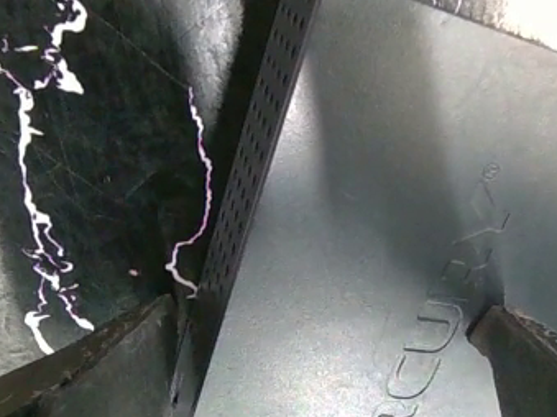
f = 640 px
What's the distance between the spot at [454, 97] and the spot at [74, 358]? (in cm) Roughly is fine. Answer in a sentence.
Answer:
Between the spot at [454, 97] and the spot at [74, 358], the distance is 8cm.
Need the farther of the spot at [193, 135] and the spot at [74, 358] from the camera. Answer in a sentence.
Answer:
Between the spot at [193, 135] and the spot at [74, 358], the more distant from the lens is the spot at [193, 135].
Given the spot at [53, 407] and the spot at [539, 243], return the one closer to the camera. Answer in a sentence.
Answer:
Looking at the spot at [53, 407] and the spot at [539, 243], the camera sits closer to the spot at [53, 407].
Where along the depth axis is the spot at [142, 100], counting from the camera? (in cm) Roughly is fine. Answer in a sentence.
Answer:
Looking through the camera, the spot at [142, 100] is about 13cm away.
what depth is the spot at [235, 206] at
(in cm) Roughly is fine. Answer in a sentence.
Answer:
The distance from the camera to the spot at [235, 206] is 13cm.
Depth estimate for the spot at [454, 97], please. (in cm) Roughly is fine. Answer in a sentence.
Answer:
The range from the camera to the spot at [454, 97] is 12cm.
